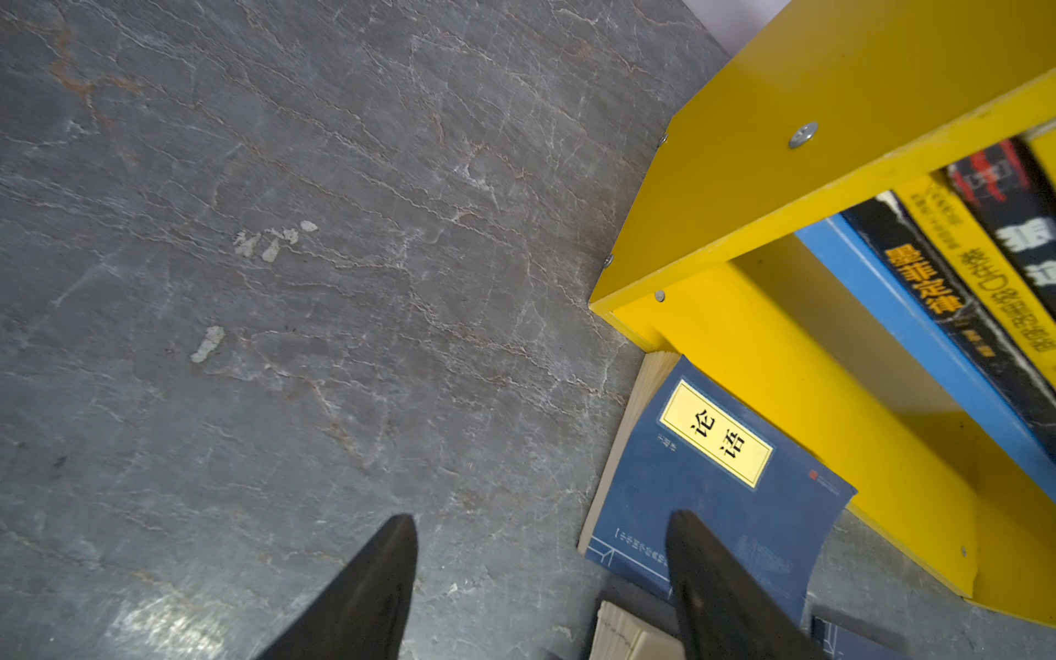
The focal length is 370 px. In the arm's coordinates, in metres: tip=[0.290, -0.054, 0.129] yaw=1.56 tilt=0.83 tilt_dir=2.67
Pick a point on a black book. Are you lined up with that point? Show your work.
Black book: pixel (878, 218)
Going straight down, the gripper lands at: (436, 480)
Gap right in the picture: about 0.114 m
Gap up in the picture: about 0.091 m
Picture right, in the arm's axes = (cos(yaw), sin(yaw)) = (cos(1.56), sin(1.56)) = (0.011, 1.000)
Picture up, in the arm's axes = (-sin(yaw), cos(yaw)) = (-1.000, 0.011)
Move = gap right * picture right + gap up * picture up = 0.114 * (0.011, 1.000) + 0.091 * (-1.000, 0.011) = (-0.090, 0.115) m
Goal = tip + move = (0.290, -0.054) + (-0.090, 0.115) = (0.200, 0.061) m
Length of the move = sqrt((-0.090)^2 + 0.115^2) = 0.146 m
Lined up (within 0.02 m)? 0.146 >= 0.02, so no
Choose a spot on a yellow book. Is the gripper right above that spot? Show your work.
Yellow book: pixel (940, 214)
Going straight down, the gripper lands at: (436, 480)
Gap right in the picture: about 0.120 m
Gap up in the picture: about 0.088 m
Picture right, in the arm's axes = (cos(yaw), sin(yaw)) = (cos(1.56), sin(1.56)) = (0.011, 1.000)
Picture up, in the arm's axes = (-sin(yaw), cos(yaw)) = (-1.000, 0.011)
Move = gap right * picture right + gap up * picture up = 0.120 * (0.011, 1.000) + 0.088 * (-1.000, 0.011) = (-0.087, 0.121) m
Goal = tip + move = (0.290, -0.054) + (-0.087, 0.121) = (0.203, 0.067) m
Length of the move = sqrt((-0.087)^2 + 0.121^2) = 0.149 m
Lined up (within 0.02 m)? 0.149 >= 0.02, so no
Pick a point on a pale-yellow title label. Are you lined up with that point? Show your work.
Pale-yellow title label: pixel (694, 418)
Going straight down, the gripper lands at: (436, 480)
Gap right in the picture: about 0.165 m
Gap up in the picture: about 0.032 m
Picture right, in the arm's axes = (cos(yaw), sin(yaw)) = (cos(1.56), sin(1.56)) = (0.011, 1.000)
Picture up, in the arm's axes = (-sin(yaw), cos(yaw)) = (-1.000, 0.011)
Move = gap right * picture right + gap up * picture up = 0.165 * (0.011, 1.000) + 0.032 * (-1.000, 0.011) = (-0.030, 0.165) m
Goal = tip + move = (0.290, -0.054) + (-0.030, 0.165) = (0.260, 0.111) m
Length of the move = sqrt((-0.030)^2 + 0.165^2) = 0.168 m
Lined up (within 0.02 m)? 0.168 >= 0.02, so no
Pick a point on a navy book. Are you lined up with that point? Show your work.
Navy book: pixel (698, 455)
Going straight down, the gripper lands at: (436, 480)
Gap right in the picture: about 0.170 m
Gap up in the picture: about 0.009 m
Picture right, in the arm's axes = (cos(yaw), sin(yaw)) = (cos(1.56), sin(1.56)) = (0.011, 1.000)
Picture up, in the arm's axes = (-sin(yaw), cos(yaw)) = (-1.000, 0.011)
Move = gap right * picture right + gap up * picture up = 0.170 * (0.011, 1.000) + 0.009 * (-1.000, 0.011) = (-0.007, 0.170) m
Goal = tip + move = (0.290, -0.054) + (-0.007, 0.170) = (0.283, 0.116) m
Length of the move = sqrt((-0.007)^2 + 0.170^2) = 0.170 m
Lined up (within 0.02 m)? 0.170 >= 0.02, so no
